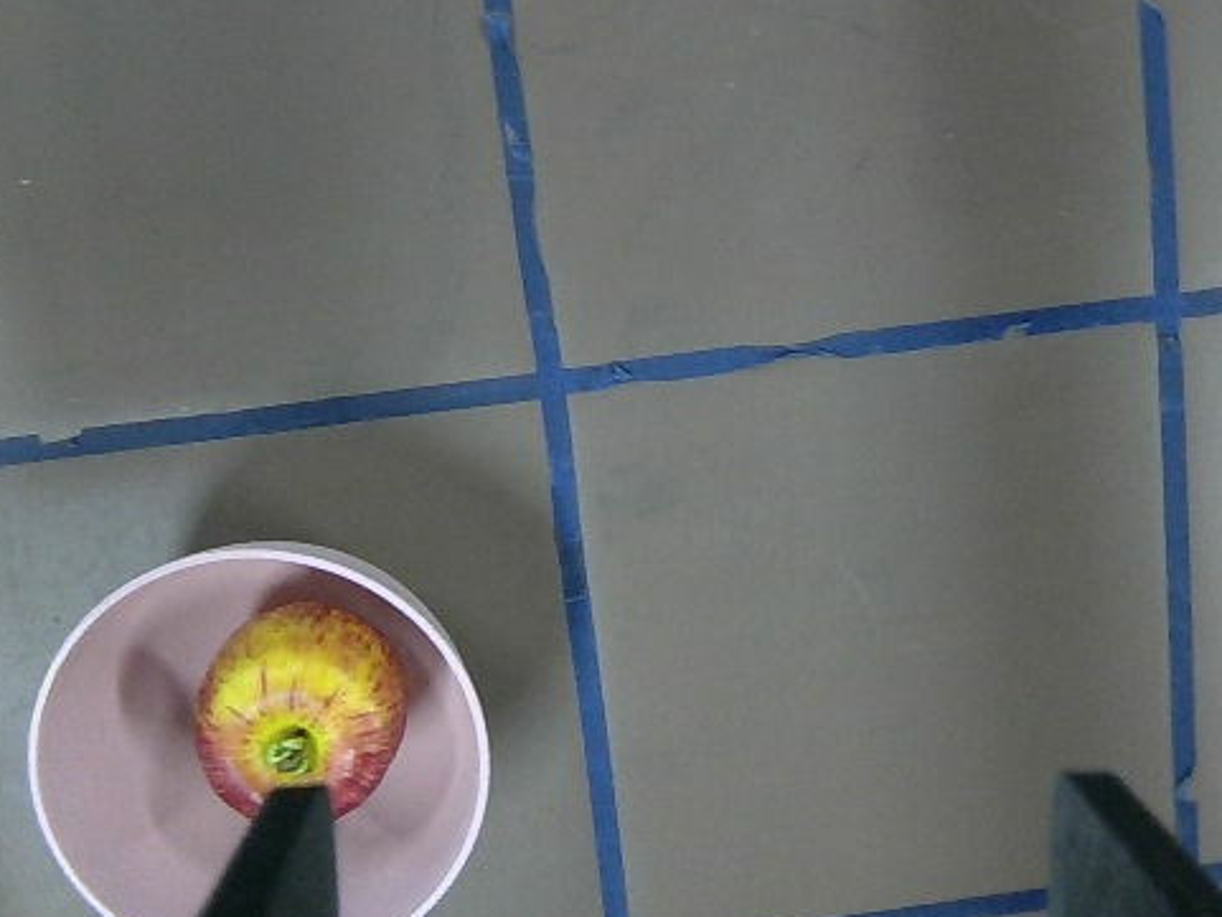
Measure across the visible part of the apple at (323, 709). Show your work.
Real size ≈ 6.8 cm
Opposite edges: (196, 709), (405, 709)
Apparent size = 405 - 196 = 209 px
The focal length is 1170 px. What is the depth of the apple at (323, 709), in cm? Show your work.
Distance from the camera = focal length × real size / apparent size = 1170 × 6.8 / 209 = 38.1 cm
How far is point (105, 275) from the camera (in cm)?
42.4
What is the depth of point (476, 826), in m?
0.391
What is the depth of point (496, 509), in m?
0.445
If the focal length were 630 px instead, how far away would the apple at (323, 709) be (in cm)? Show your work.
Distance from the camera = focal length × real size / apparent size = 630 × 6.8 / 209 = 20.5 cm
